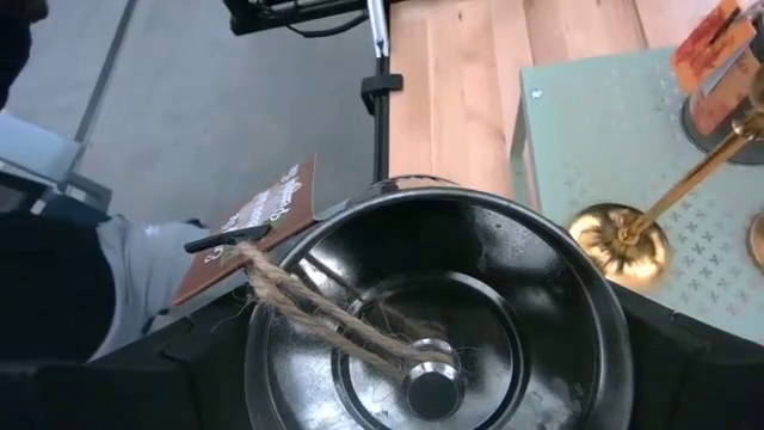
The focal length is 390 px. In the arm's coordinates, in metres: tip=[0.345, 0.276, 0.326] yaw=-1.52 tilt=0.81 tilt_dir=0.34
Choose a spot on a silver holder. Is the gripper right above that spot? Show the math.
Silver holder: pixel (436, 323)
Spot straight below the gripper: (416, 283)
Gap right in the picture ≈ 0.008 m
Gap up in the picture ≈ -0.014 m
Picture right, in the arm's axes = (cos(yaw), sin(yaw)) = (cos(-1.52), sin(-1.52)) = (0.051, -0.999)
Picture up, in the arm's axes = (-sin(yaw), cos(yaw)) = (0.999, 0.051)
Move = gap right × picture right + gap up × picture up = 0.008 × (0.051, -0.999) + (-0.014) × (0.999, 0.051) = (-0.014, -0.009) m
Goal = tip + move = (0.345, 0.276) + (-0.014, -0.009) = (0.331, 0.267) m
Length of the move = √((-0.014)² + (-0.009)²) = 0.017 m
Lined up (within 0.02 m)? 0.017 < 0.02, so yes
